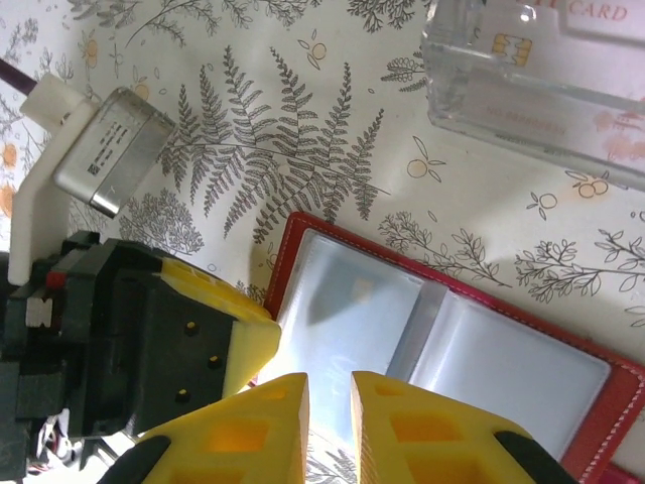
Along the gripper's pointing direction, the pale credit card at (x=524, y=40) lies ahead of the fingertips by 6.8 centimetres.
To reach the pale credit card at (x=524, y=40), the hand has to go right.
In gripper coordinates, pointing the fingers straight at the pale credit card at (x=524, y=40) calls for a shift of 6.2 centimetres right and 7.7 centimetres up.
